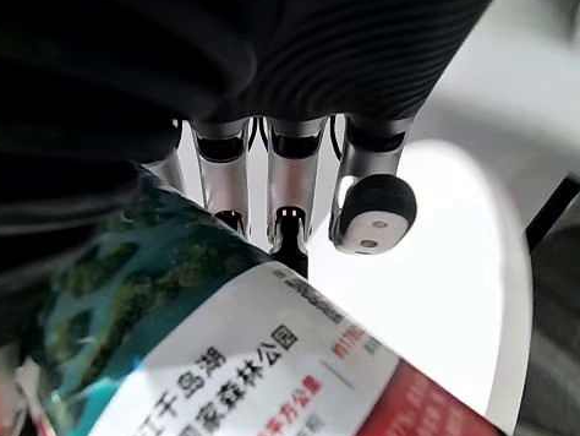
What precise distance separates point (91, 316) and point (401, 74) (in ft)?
0.237

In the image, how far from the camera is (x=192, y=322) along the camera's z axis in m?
0.065

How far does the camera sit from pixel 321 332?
0.067 meters

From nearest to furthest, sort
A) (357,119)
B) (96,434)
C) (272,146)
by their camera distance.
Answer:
(96,434), (357,119), (272,146)

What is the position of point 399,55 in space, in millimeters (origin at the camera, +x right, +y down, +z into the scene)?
(18, -27, 66)

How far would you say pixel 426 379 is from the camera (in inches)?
2.67

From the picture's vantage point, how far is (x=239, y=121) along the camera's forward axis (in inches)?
4.51

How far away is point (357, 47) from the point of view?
2.43 inches

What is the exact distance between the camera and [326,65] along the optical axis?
6.5 cm

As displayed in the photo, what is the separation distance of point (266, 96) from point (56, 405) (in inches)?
2.64

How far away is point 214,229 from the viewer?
0.264 ft

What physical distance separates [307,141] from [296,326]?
7.0cm

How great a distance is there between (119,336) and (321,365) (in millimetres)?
36

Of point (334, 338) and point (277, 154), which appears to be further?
point (277, 154)

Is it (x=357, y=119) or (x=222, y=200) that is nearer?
(x=357, y=119)

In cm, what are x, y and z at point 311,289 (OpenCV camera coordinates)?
(0.4, 1.5, 7.7)

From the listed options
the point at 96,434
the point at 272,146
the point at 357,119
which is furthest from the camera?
the point at 272,146

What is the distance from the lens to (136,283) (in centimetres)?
6.8

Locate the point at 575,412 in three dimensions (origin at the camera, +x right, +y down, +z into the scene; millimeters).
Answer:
(497, 339, 651)

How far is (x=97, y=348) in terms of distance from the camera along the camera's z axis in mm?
62

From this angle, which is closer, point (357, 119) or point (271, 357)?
point (271, 357)
